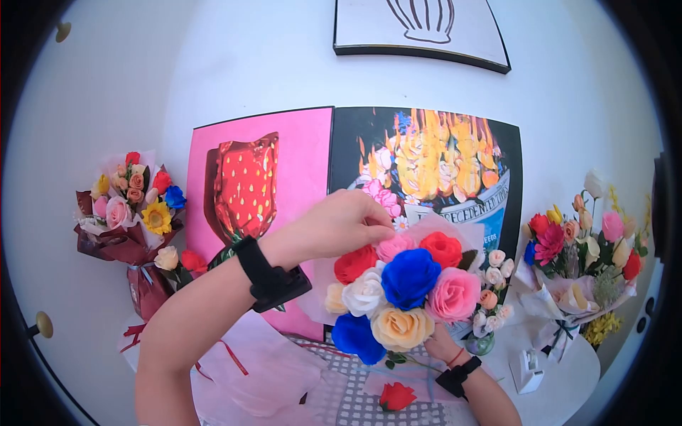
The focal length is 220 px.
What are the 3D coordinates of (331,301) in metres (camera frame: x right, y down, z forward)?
(-0.005, 0.110, 0.242)

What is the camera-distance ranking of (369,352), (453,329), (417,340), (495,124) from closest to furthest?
(417,340) < (369,352) < (495,124) < (453,329)

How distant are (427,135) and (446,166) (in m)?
0.078

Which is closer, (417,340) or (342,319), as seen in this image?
(417,340)

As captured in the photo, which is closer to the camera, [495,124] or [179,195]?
[495,124]

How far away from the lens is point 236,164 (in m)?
0.499

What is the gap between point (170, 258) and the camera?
40.7cm

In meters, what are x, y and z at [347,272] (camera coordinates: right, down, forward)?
(0.012, 0.068, 0.225)

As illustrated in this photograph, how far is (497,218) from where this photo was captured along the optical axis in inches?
15.57

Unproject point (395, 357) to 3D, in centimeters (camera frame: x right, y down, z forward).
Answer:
(13.4, 34.2, 40.4)

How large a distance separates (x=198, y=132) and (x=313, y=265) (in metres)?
0.551

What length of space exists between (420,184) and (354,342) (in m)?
0.337

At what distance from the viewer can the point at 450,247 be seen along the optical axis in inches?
7.89

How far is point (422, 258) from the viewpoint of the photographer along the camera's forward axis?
7.55 inches

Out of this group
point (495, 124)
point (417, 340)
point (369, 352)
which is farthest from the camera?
point (495, 124)

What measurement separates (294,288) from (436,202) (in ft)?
1.133

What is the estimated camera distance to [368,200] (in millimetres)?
212

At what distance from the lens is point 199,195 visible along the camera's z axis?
524 millimetres

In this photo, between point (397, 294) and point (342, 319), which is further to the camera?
point (342, 319)

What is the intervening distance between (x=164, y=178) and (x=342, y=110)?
0.459m

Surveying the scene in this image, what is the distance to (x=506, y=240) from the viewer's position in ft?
1.300

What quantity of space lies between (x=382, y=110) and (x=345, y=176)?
0.556 feet

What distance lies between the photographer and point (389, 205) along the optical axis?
446 mm
